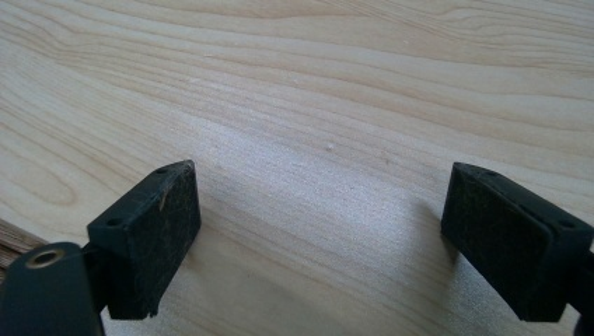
<question>Can you estimate how far the spot at pixel (30, 223) is from the spot at pixel (498, 67)?
A. 44.9 cm
B. 20.7 cm
C. 14.0 cm
D. 30.4 cm</question>
<answer>B</answer>
<question>How far off is the spot at pixel (498, 67) from whoever took this picture?
A. 5.3 cm
B. 23.2 cm
C. 14.1 cm
D. 8.6 cm</question>
<answer>C</answer>
<question>Distance, the spot at pixel (433, 164) to the spot at pixel (276, 156)?
A. 6.2 cm
B. 13.5 cm</question>
<answer>A</answer>
<question>Any idea how far the spot at pixel (229, 87) is from the spot at pixel (118, 139)?
A. 5.1 cm
B. 3.0 cm
C. 8.8 cm
D. 15.0 cm</question>
<answer>A</answer>
<question>Is the gap between the camera and the spot at pixel (433, 164) smaller than 6 cm?
A. Yes
B. No</question>
<answer>B</answer>
